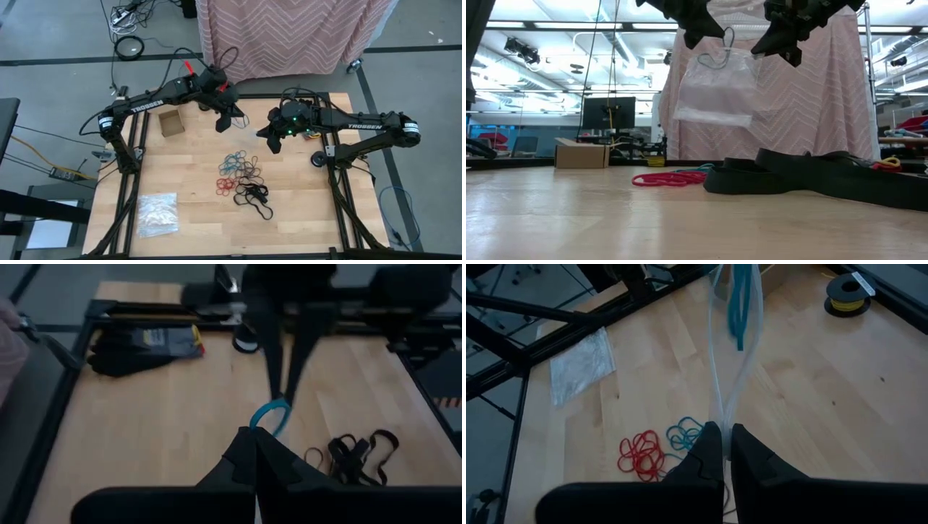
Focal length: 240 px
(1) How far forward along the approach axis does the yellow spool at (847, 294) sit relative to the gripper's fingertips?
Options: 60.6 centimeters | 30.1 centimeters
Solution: 30.1 centimeters
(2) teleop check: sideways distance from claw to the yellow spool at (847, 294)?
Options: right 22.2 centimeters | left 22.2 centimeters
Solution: right 22.2 centimeters
